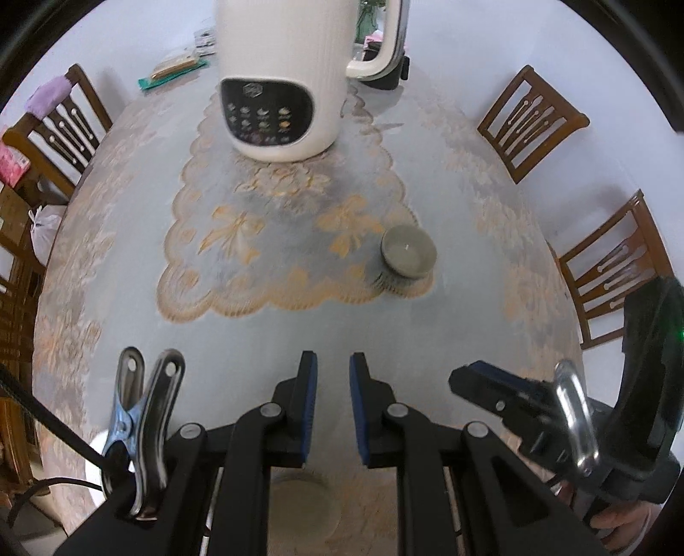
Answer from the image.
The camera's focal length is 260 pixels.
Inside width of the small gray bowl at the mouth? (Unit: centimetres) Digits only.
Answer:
5
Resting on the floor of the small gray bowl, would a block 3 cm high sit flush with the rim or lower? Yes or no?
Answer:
No
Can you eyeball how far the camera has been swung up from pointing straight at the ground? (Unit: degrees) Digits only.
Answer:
26
